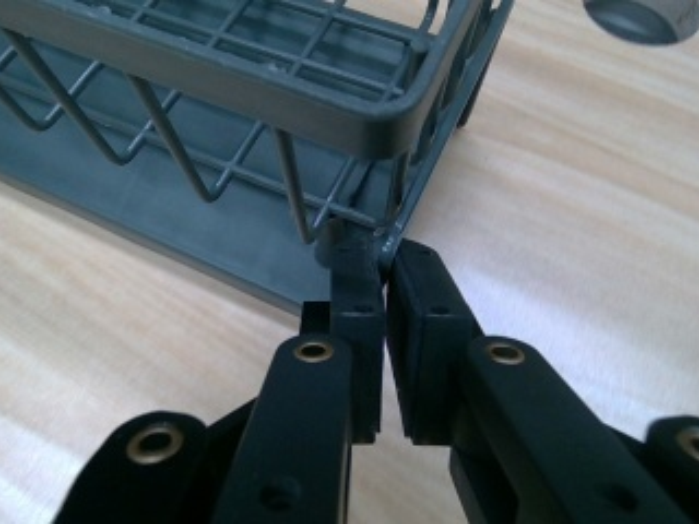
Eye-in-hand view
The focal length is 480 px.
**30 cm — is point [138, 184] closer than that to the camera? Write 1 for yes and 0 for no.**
1

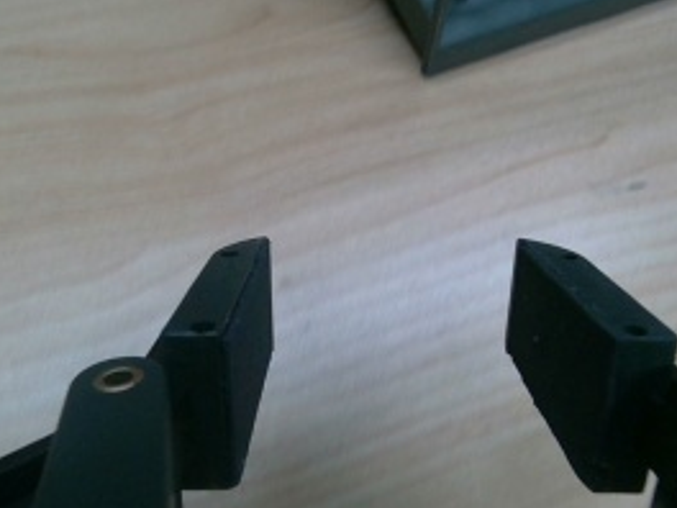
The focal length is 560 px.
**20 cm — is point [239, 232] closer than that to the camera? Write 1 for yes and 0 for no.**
1

